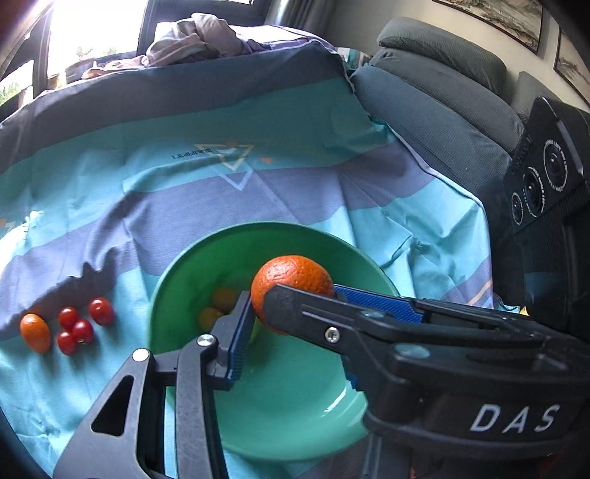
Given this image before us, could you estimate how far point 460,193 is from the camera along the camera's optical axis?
41.4 centimetres

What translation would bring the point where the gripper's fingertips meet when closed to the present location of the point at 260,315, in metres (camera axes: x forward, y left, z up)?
(-0.031, 0.016, 0.000)

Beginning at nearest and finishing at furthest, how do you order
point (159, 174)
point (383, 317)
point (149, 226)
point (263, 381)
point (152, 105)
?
point (383, 317), point (263, 381), point (149, 226), point (159, 174), point (152, 105)

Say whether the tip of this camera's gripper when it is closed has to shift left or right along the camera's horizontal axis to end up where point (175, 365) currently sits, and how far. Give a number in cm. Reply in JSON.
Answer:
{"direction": "left", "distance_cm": 4.3}

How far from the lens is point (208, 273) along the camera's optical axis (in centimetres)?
20.6

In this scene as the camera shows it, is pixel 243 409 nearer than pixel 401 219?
Yes

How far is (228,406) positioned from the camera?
14.9cm

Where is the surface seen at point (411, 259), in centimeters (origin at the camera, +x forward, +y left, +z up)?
(35.4, -20.0, -3.2)

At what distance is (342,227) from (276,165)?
211 millimetres

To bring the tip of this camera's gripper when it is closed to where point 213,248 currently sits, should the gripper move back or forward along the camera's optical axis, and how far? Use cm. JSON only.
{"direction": "forward", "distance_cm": 6.5}

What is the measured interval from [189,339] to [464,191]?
0.573 metres

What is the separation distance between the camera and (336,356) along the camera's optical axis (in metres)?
0.206

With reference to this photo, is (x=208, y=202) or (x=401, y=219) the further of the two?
(x=401, y=219)

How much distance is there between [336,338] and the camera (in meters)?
0.064

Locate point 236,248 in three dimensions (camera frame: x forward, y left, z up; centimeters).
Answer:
(21.4, 5.7, -0.7)

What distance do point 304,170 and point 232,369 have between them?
0.463 meters

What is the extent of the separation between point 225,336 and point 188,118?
1.735ft

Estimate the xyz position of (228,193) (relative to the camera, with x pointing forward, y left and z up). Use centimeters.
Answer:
(34.9, 10.8, 7.6)

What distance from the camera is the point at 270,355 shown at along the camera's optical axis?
198 millimetres

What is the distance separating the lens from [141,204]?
28.1cm

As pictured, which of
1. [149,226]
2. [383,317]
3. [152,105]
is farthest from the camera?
[152,105]

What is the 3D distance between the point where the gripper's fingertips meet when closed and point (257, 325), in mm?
107

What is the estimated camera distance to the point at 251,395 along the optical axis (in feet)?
0.540

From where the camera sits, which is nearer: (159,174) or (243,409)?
(243,409)

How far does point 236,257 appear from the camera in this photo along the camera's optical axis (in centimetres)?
21.9

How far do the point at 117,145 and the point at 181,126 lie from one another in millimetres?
157

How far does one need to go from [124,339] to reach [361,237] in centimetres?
36.6
